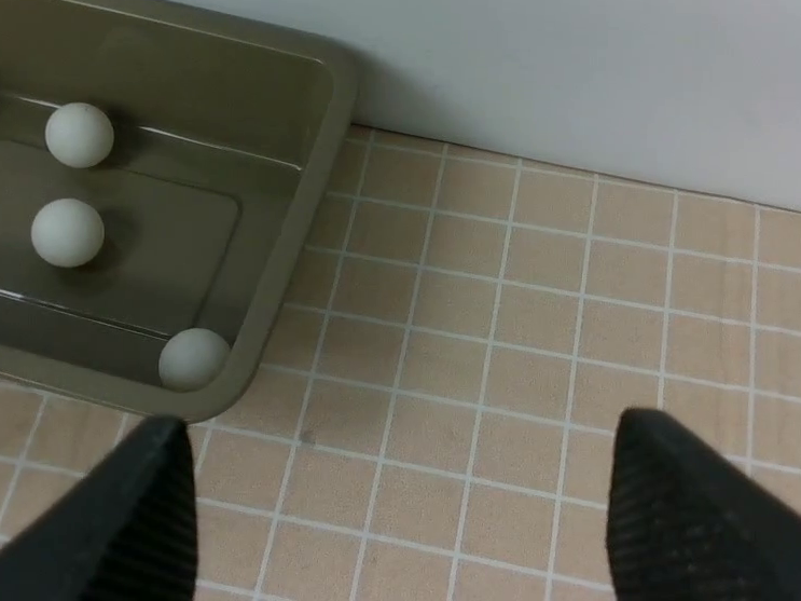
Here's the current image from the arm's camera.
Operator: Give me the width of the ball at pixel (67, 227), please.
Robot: 0.041 m.
